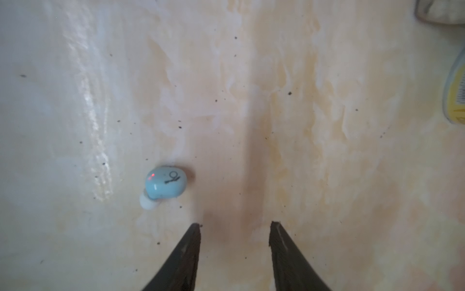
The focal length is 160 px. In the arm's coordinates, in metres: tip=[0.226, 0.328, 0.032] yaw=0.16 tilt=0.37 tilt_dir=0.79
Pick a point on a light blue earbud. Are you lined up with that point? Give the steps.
Light blue earbud: at (165, 185)
Where the gripper would land: (225, 210)
Error right in the image ~ -0.037 m
Error up in the image ~ 0.029 m
Image right, in the arm's axes = (cos(yaw), sin(yaw)) = (cos(0.16), sin(0.16)) = (0.987, 0.159)
Image up, in the arm's axes = (-sin(yaw), cos(yaw)) = (-0.159, 0.987)
Move = error right * image right + error up * image up = -0.037 * (0.987, 0.159) + 0.029 * (-0.159, 0.987) = (-0.041, 0.023) m
New position = tip + move = (0.226, 0.328) + (-0.041, 0.023) = (0.185, 0.351) m
Length of the move = sqrt((-0.041)**2 + 0.023**2) = 0.047 m
Lined up (within 0.02 m)? 0.047 >= 0.02, so no
